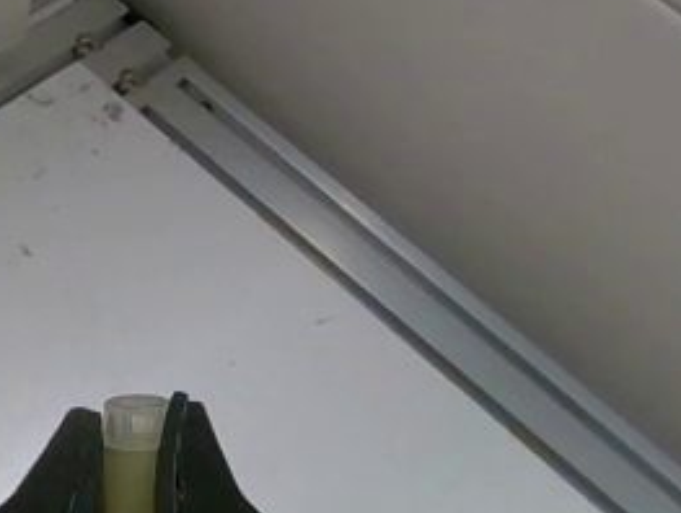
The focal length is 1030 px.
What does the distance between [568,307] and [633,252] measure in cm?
4.5

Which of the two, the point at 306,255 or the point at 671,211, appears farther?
the point at 306,255

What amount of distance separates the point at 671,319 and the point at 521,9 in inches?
5.86

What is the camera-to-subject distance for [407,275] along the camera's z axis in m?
0.49

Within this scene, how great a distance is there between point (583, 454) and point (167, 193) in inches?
8.45

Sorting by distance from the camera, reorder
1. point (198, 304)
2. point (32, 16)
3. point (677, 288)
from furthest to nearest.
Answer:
point (32, 16), point (677, 288), point (198, 304)

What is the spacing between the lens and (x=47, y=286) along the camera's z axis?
15.76 inches

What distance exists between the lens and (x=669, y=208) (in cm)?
43.7

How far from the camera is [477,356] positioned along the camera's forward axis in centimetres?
48.2

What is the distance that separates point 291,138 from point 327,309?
115 mm

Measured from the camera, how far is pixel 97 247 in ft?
1.38

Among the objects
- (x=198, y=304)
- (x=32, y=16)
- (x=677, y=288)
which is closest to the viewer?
(x=198, y=304)

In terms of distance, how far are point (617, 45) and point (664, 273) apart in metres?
0.10

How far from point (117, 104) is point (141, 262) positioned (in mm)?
87

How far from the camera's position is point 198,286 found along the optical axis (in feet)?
1.40

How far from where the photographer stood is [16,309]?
39.0cm

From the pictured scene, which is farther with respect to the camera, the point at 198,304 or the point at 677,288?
the point at 677,288

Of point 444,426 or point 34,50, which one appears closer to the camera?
point 444,426

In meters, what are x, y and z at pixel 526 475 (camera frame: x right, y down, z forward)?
(0.075, 0.091, 0.436)

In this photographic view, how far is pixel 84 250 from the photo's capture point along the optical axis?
416mm

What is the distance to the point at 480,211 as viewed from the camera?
1.599ft

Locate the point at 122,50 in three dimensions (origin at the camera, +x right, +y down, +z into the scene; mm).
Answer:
(-109, -103, 506)

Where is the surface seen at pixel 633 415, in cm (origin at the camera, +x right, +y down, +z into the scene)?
(13.3, 7.4, 49.7)
